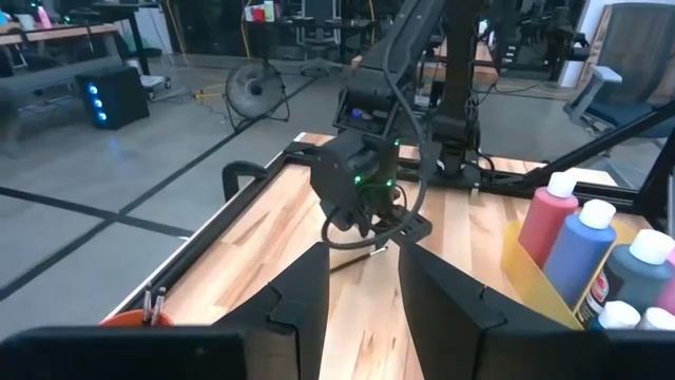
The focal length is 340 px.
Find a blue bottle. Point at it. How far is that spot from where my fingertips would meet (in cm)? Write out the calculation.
Where the fingertips would meet: pixel (371, 253), depth ≈ 11.0 cm
Blue bottle: pixel (586, 236), depth ≈ 36.5 cm
Ahead = object depth − fingertip depth = 36.5 − 11.0 = 25.5 cm
Right of the fingertips ≈ 25.7 cm
Down from the fingertips ≈ 2.8 cm
Total distance = √(ahead² + right² + down²) = √(25.5² + 25.7² + 2.8²) = 36.3 cm
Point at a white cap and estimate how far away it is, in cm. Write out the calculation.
Position in the image: (598, 211)
Edges: (590, 227), (603, 201)
Size in pixels = √((603 − 590)² + (227 − 201)²) = 29 px
Real size ≈ 3.2 cm
Depth = focal length × real size ÷ size in pixels = 340 × 3.2 ÷ 29 = 37.5 cm
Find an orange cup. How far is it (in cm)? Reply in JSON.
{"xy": [130, 318], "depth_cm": 30.4}
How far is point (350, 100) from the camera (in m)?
0.403
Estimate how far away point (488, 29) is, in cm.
225.0
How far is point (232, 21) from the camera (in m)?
4.513
